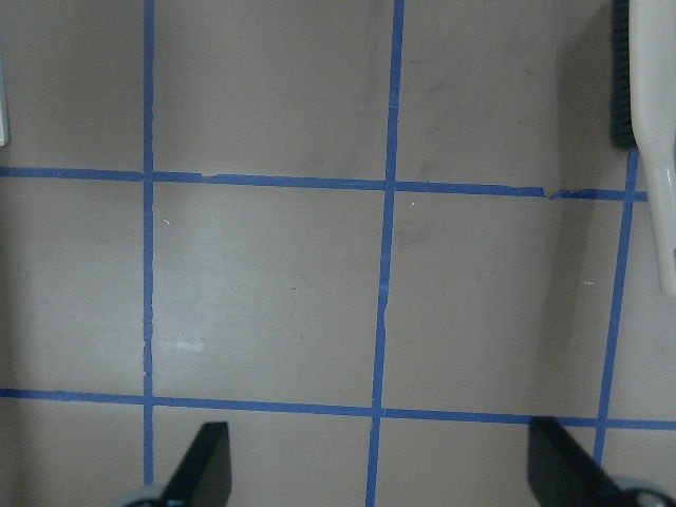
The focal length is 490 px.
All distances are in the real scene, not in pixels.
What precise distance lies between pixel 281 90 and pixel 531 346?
1.197ft

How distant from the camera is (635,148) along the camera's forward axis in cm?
47.9

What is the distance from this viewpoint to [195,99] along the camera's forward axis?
0.483 metres

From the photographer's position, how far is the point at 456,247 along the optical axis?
0.496 meters

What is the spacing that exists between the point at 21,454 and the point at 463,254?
53.0 cm

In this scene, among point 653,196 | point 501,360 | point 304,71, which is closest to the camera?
point 653,196

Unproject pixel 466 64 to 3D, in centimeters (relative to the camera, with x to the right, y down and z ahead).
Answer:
(11.8, -18.0, 47.4)

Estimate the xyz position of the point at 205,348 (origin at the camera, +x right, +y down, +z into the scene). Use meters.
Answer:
(-0.147, 0.103, 0.516)

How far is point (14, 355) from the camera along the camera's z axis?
20.56 inches

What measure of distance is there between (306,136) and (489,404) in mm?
336

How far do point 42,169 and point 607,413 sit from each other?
0.638 metres

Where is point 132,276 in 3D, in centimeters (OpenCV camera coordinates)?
(-22.1, 2.7, 50.8)

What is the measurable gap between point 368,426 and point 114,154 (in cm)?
38.5

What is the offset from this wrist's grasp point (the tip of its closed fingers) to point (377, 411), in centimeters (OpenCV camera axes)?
(2.4, 11.2, 36.0)

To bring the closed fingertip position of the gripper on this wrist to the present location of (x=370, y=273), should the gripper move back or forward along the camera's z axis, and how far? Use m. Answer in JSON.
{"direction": "forward", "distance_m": 0.342}

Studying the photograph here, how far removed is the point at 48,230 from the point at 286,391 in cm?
29.9

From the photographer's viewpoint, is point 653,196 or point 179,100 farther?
point 179,100

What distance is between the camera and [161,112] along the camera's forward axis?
48.5 cm

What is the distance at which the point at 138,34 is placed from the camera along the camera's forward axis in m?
0.475

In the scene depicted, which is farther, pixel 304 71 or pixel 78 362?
pixel 78 362

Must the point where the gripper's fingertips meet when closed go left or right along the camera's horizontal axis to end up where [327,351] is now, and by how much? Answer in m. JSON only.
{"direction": "left", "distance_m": 0.028}

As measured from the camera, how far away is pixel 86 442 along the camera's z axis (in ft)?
1.749

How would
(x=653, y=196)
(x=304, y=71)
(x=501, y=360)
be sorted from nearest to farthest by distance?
(x=653, y=196) → (x=304, y=71) → (x=501, y=360)

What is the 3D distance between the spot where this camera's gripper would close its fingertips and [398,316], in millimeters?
350

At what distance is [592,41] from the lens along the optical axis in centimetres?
46.8

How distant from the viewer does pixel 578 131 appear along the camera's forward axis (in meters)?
0.479
